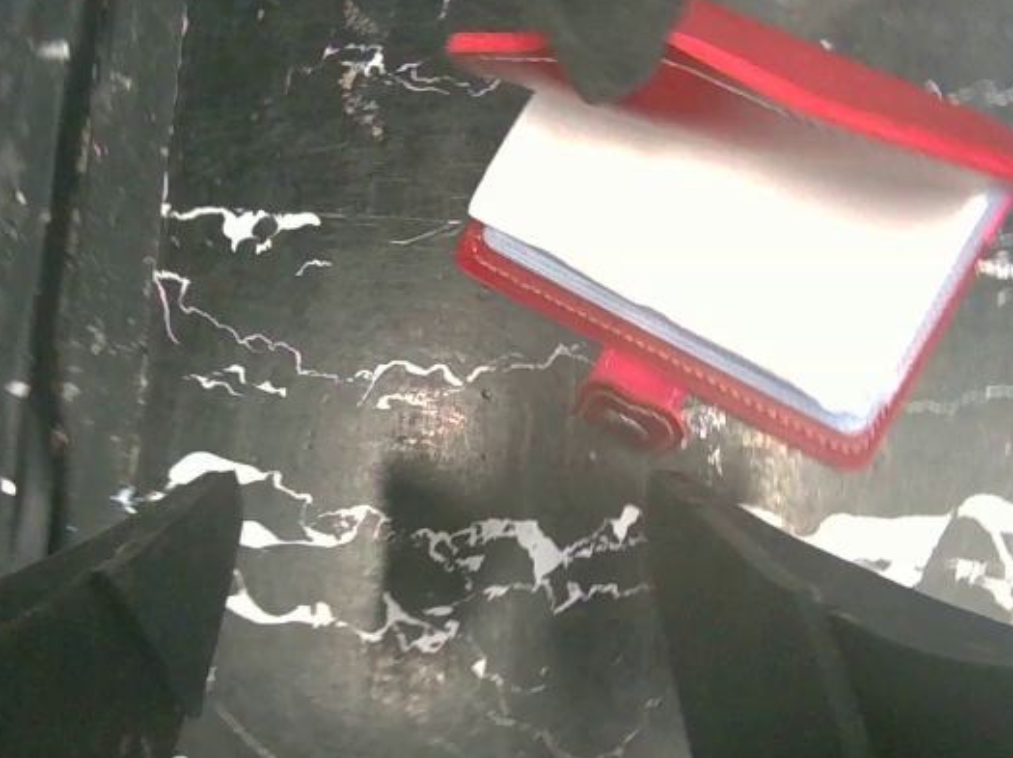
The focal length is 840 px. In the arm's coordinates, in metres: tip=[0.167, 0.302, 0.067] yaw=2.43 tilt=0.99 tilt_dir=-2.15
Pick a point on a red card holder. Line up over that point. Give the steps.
Red card holder: pixel (736, 58)
Where the gripper would land: (482, 482)
Offset right in the picture: about 0.050 m
Offset up in the picture: about 0.066 m
Picture right, in the arm's axes = (cos(yaw), sin(yaw)) = (cos(2.43), sin(2.43)) = (-0.757, 0.653)
Picture up, in the arm's axes = (-sin(yaw), cos(yaw)) = (-0.653, -0.757)
Move = offset right * picture right + offset up * picture up = 0.050 * (-0.757, 0.653) + 0.066 * (-0.653, -0.757) = (-0.081, -0.017) m
Goal = tip + move = (0.167, 0.302) + (-0.081, -0.017) = (0.086, 0.285) m
Length of the move = sqrt((-0.081)^2 + (-0.017)^2) = 0.083 m
Already lined up (within 0.02 m)? 0.083 >= 0.02, so no
